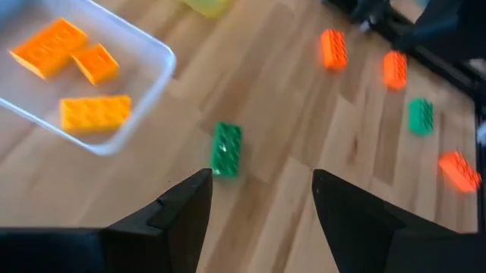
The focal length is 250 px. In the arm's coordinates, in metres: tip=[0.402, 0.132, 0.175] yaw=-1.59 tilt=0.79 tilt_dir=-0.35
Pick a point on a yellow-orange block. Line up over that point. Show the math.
Yellow-orange block: at (92, 114)
Spot straight below the gripper: (202, 216)
Gap right in the image ≈ -0.123 m
Gap up in the image ≈ 0.093 m
Image right, in the arm's axes = (cos(yaw), sin(yaw)) = (cos(-1.59), sin(-1.59)) = (-0.019, -1.000)
Image up, in the arm's axes = (-sin(yaw), cos(yaw)) = (1.000, -0.019)
Move = gap right · image right + gap up · image up = -0.123 · (-0.019, -1.000) + 0.093 · (1.000, -0.019) = (0.095, 0.121) m
Target = tip + move = (0.402, 0.132) + (0.095, 0.121) = (0.497, 0.253) m
Distance to move = √(0.095² + 0.121²) = 0.154 m
Already lined up (within 0.02 m)? 0.154 ≥ 0.02, so no
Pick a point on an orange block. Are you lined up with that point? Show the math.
Orange block: at (42, 54)
Spot straight below the gripper: (202, 216)
Gap right in the image ≈ -0.181 m
Gap up in the image ≈ 0.153 m
Image right, in the arm's axes = (cos(yaw), sin(yaw)) = (cos(-1.59), sin(-1.59)) = (-0.019, -1.000)
Image up, in the arm's axes = (-sin(yaw), cos(yaw)) = (1.000, -0.019)
Move = gap right · image right + gap up · image up = -0.181 · (-0.019, -1.000) + 0.153 · (1.000, -0.019) = (0.156, 0.178) m
Target = tip + move = (0.402, 0.132) + (0.156, 0.178) = (0.558, 0.310) m
Distance to move = √(0.156² + 0.178²) = 0.237 m
Lined up (within 0.02 m)? 0.237 ≥ 0.02, so no
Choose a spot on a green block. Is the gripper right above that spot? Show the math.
Green block: at (228, 135)
Spot straight below the gripper: (202, 216)
Gap right in the image ≈ 0.022 m
Gap up in the image ≈ 0.092 m
Image right, in the arm's axes = (cos(yaw), sin(yaw)) = (cos(-1.59), sin(-1.59)) = (-0.019, -1.000)
Image up, in the arm's axes = (-sin(yaw), cos(yaw)) = (1.000, -0.019)
Move = gap right · image right + gap up · image up = 0.022 · (-0.019, -1.000) + 0.092 · (1.000, -0.019) = (0.092, -0.024) m
Target = tip + move = (0.402, 0.132) + (0.092, -0.024) = (0.494, 0.108) m
Distance to move = √(0.092² + (-0.024)²) = 0.095 m
Lined up (within 0.02 m)? 0.095 ≥ 0.02, so no
